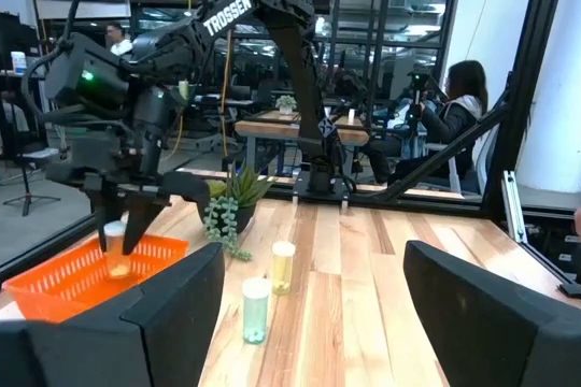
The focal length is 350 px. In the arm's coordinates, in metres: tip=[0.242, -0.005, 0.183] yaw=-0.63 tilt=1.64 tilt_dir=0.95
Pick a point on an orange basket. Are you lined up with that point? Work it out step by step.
Orange basket: pixel (81, 276)
Spot straight below the gripper: below the image
Offset right in the image ≈ -0.237 m
Offset up in the image ≈ 0.259 m
Image right, in the arm's axes = (cos(yaw), sin(yaw)) = (cos(-0.63), sin(-0.63)) = (0.808, -0.589)
Image up, in the arm's axes = (-sin(yaw), cos(yaw)) = (0.589, 0.808)
Move = offset right * image right + offset up * image up = -0.237 * (0.808, -0.589) + 0.259 * (0.589, 0.808) = (-0.039, 0.349) m
New position = tip + move = (0.242, -0.005) + (-0.039, 0.349) = (0.203, 0.344) m
Length of the move = sqrt((-0.039)^2 + 0.349^2) = 0.351 m
Lined up (within 0.02 m)? 0.351 >= 0.02, so no
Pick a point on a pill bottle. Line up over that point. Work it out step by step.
Pill bottle: pixel (115, 249)
Spot straight below the gripper: below the image
Offset right in the image ≈ -0.207 m
Offset up in the image ≈ 0.284 m
Image right, in the arm's axes = (cos(yaw), sin(yaw)) = (cos(-0.63), sin(-0.63)) = (0.808, -0.589)
Image up, in the arm's axes = (-sin(yaw), cos(yaw)) = (0.589, 0.808)
Move = offset right * image right + offset up * image up = -0.207 * (0.808, -0.589) + 0.284 * (0.589, 0.808) = (0.000, 0.351) m
New position = tip + move = (0.242, -0.005) + (0.000, 0.351) = (0.242, 0.346) m
Length of the move = sqrt(0.000^2 + 0.351^2) = 0.351 m
Lined up before moving (within 0.02 m)? 0.351 >= 0.02, so no
